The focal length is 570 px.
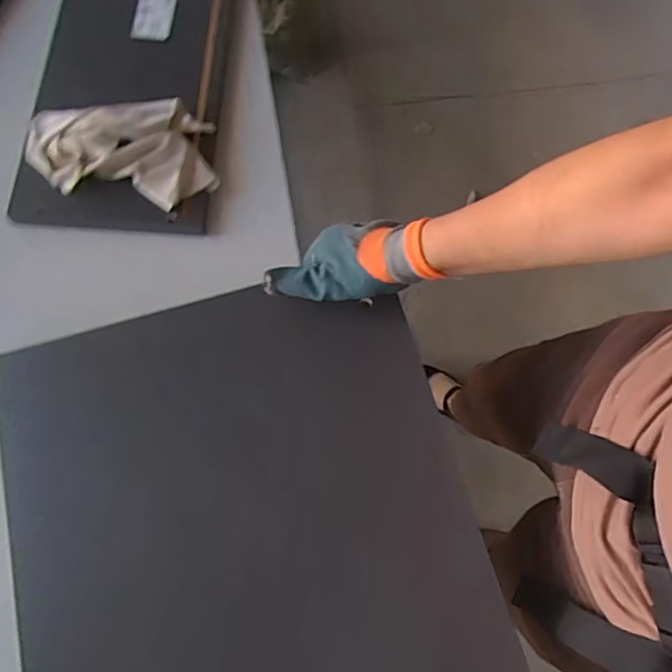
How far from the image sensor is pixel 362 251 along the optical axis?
19.24 inches

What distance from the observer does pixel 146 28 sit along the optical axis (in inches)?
26.08

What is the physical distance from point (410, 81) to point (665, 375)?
4.813 ft

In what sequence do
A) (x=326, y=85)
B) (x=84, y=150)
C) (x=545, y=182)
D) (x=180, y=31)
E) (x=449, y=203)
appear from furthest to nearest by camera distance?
1. (x=449, y=203)
2. (x=326, y=85)
3. (x=180, y=31)
4. (x=84, y=150)
5. (x=545, y=182)

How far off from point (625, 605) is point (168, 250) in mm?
502

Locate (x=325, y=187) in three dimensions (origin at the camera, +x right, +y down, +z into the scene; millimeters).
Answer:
(-33, -455, 1741)

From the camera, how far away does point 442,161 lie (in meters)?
1.680

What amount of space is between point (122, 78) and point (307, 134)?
752 millimetres

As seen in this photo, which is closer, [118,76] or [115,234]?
[115,234]

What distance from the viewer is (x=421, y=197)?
69.44 inches

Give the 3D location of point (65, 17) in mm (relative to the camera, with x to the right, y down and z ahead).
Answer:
(-427, -502, 895)

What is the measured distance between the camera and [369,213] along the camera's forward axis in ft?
5.850

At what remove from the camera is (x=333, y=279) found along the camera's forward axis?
0.494 metres

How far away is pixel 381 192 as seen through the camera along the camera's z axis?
1751 mm

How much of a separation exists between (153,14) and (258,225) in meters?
0.301

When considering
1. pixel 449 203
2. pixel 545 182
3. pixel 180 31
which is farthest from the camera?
pixel 449 203

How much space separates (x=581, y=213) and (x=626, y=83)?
63.54 inches

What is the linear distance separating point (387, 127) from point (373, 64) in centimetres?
19.5

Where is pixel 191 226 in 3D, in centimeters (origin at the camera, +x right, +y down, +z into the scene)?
(-15.3, -11.6, 60.0)

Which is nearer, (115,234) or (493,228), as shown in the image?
(493,228)

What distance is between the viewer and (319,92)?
1.599 metres

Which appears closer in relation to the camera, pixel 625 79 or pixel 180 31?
pixel 180 31

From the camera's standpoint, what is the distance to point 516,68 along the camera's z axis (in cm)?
174.1
